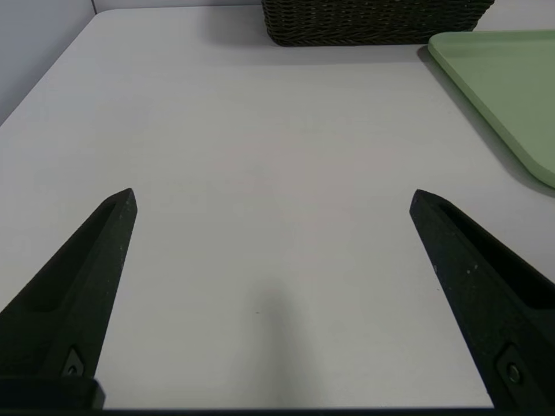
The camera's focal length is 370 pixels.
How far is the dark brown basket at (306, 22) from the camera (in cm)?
41.6
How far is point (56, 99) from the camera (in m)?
0.364
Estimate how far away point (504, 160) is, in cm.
27.6
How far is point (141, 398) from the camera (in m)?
0.164
